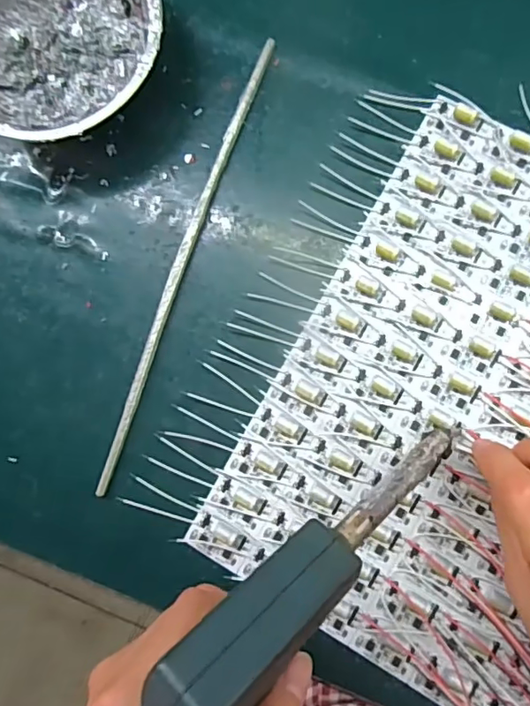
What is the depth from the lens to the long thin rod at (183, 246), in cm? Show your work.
Edge pixels: (266, 42), (97, 493)
Real size parallel to the image plane ≈ 28.1 cm
Size in pixels = sqrt((266 - 97)^2 + (493 - 42)^2) = 482 px
Focal length ≈ 540 px
Depth = focal length * real size / size in pixels = 540 * 28.1 / 482 = 31.5 cm
